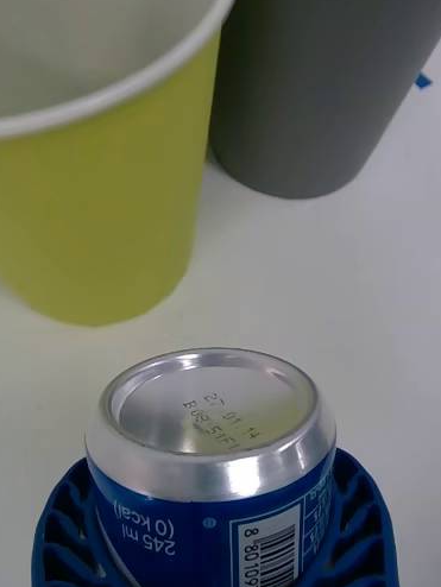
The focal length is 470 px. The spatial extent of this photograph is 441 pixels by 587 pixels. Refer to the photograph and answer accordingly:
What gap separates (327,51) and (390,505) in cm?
28.1

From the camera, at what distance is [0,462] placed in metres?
0.314

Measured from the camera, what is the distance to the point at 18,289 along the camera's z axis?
12.28 inches

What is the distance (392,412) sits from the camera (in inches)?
13.09

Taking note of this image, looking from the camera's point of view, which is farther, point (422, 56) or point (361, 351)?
point (361, 351)

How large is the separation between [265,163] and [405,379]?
0.650 ft

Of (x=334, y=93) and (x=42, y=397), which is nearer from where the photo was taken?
(x=334, y=93)

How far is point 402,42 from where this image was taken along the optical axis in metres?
0.258

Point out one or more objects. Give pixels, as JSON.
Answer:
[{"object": "can", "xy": [209, 440]}]

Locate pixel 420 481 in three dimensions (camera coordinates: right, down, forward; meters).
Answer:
(0.134, 0.127, 0.311)

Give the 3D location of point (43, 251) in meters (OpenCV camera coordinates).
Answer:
(-0.092, -0.022, 0.242)

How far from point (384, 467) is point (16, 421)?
258mm

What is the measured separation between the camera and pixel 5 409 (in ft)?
1.085

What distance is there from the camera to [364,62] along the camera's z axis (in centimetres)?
27.0

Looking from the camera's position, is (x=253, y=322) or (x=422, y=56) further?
(x=253, y=322)

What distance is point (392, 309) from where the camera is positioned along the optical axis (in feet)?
1.209

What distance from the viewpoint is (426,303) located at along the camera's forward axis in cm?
37.0

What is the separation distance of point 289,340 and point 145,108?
230 mm
